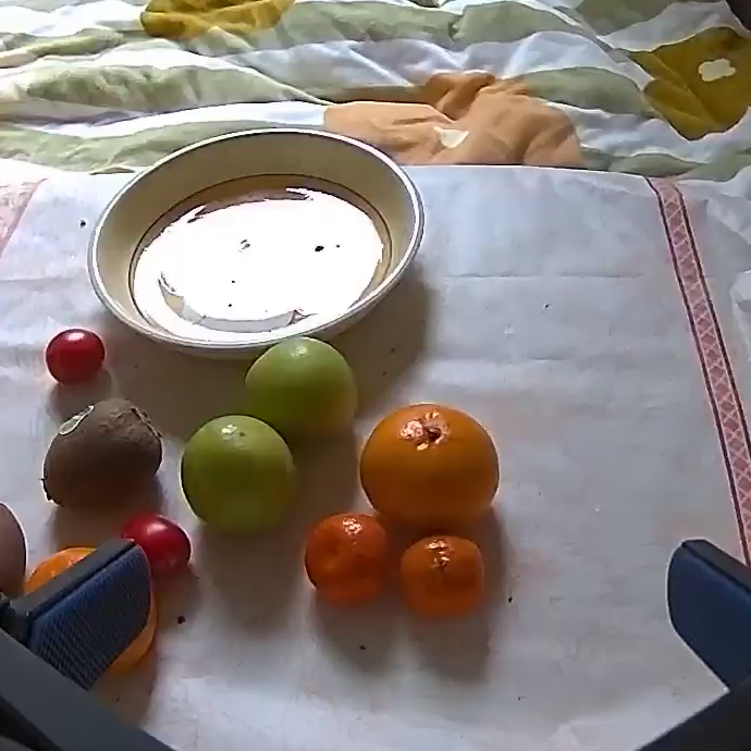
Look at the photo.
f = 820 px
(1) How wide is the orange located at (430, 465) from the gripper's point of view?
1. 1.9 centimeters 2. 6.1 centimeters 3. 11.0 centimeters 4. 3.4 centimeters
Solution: 2.
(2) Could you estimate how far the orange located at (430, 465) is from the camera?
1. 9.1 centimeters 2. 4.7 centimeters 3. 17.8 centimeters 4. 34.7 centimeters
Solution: 4.
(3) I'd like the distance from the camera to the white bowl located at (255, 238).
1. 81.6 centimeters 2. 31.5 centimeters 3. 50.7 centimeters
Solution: 3.
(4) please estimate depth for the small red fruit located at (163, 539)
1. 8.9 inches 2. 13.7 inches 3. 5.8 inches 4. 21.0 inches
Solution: 2.
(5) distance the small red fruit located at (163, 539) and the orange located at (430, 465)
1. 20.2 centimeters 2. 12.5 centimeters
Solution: 2.
